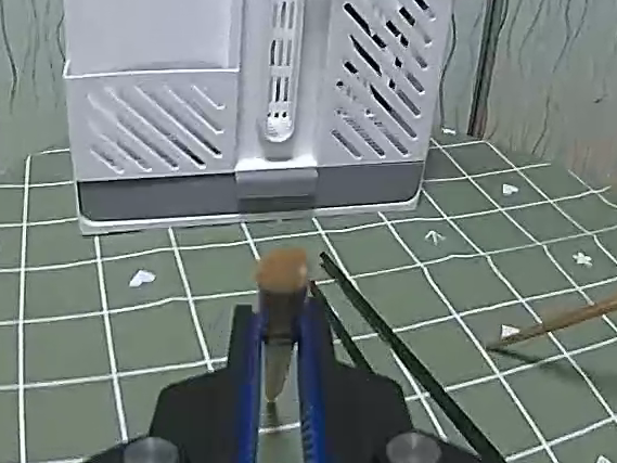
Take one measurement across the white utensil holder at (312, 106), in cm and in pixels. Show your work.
Real size ≈ 23.7 cm
Edge pixels: (65, 82), (443, 68)
Size in the image = √((443 − 65)² + (82 − 68)²) = 378 px
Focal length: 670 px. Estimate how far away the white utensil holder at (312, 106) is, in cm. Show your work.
Distance from the camera = focal length × real size / size in the image = 670 × 23.7 / 378 = 42.0 cm
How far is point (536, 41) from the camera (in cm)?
77.3
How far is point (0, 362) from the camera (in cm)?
31.9
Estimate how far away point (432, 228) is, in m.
0.453
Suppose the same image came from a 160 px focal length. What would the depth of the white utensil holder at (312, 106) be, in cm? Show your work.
Distance from the camera = focal length × real size / size in the image = 160 × 23.7 / 378 = 10.0 cm
